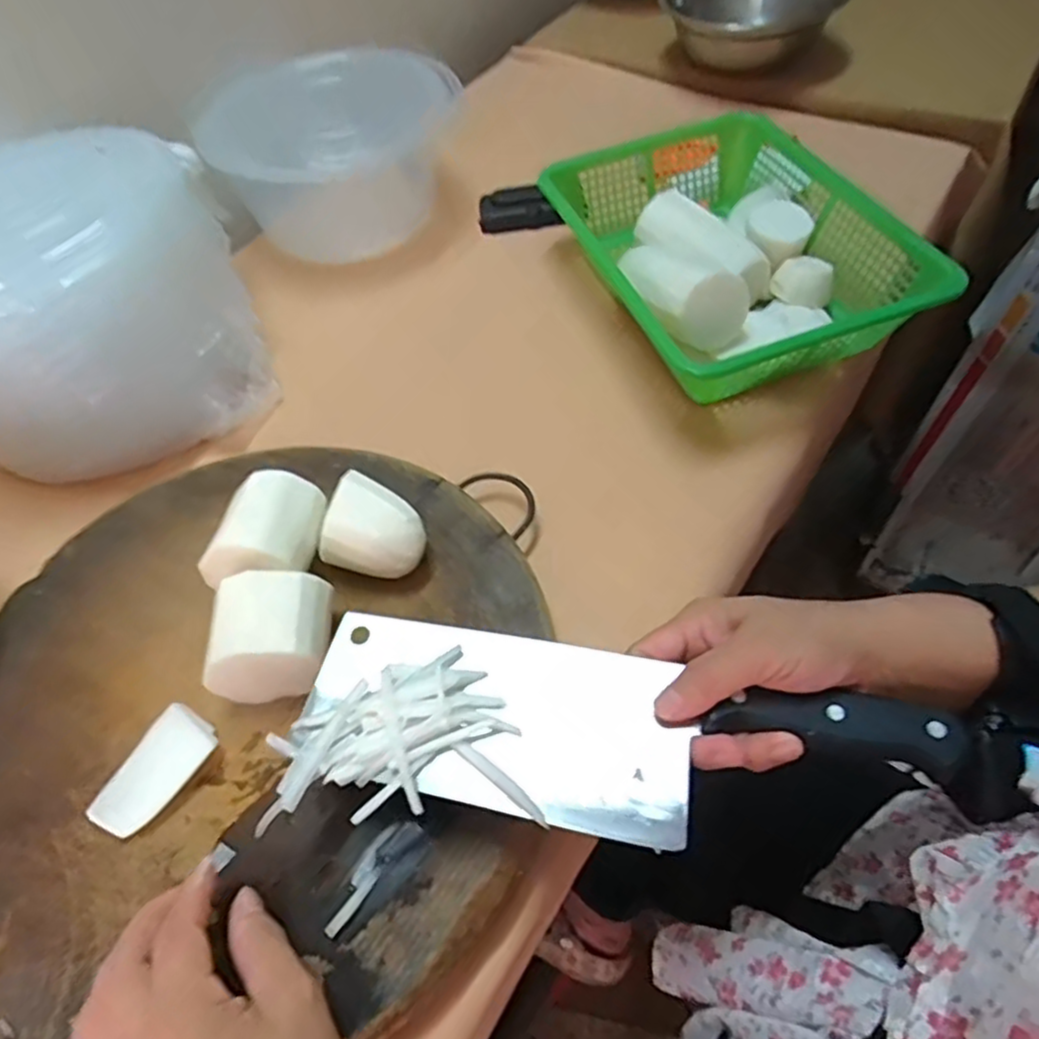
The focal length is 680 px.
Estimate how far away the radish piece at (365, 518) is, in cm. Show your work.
Edge pixels: (324, 515), (425, 548)
Actual size ≈ 6.4 cm
Size in the image = √((425 - 324)² + (548 - 515)²) = 106 px
Depth = focal length · actual size / size in the image = 680 · 6.4 / 106 = 41.1 cm
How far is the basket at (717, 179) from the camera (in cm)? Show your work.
Edge pixels: (539, 179), (967, 282)
Actual size ≈ 37.7 cm
Size in the image = √((967 - 539)² + (282 - 179)²) = 440 px
Depth = focal length · actual size / size in the image = 680 · 37.7 / 440 = 58.3 cm
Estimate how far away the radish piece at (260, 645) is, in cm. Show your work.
Edge pixels: (265, 570), (265, 703)
Actual size ≈ 7.3 cm
Size in the image = 703 - 570 = 133 px
Depth = focal length · actual size / size in the image = 680 · 7.3 / 133 = 37.3 cm
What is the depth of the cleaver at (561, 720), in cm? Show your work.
Edge pixels: (313, 686), (690, 763)
Actual size ≈ 17.5 cm
Size in the image = √((690 - 313)² + (763 - 686)²) = 385 px
Depth = focal length · actual size / size in the image = 680 · 17.5 / 385 = 30.9 cm
